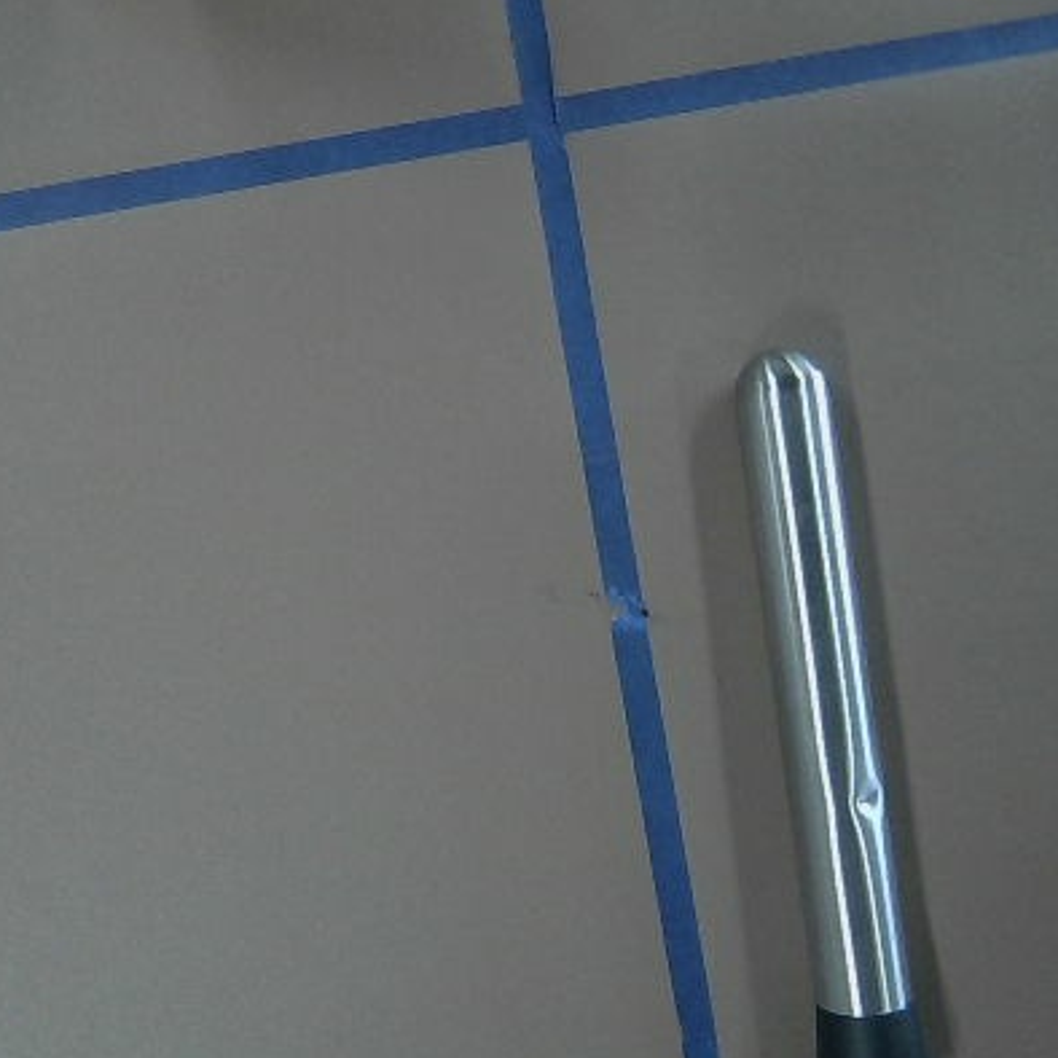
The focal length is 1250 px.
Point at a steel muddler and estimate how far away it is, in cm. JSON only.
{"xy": [839, 766], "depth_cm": 33.1}
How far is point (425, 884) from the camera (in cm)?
34.8
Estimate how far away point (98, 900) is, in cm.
34.8
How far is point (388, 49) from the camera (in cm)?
34.1
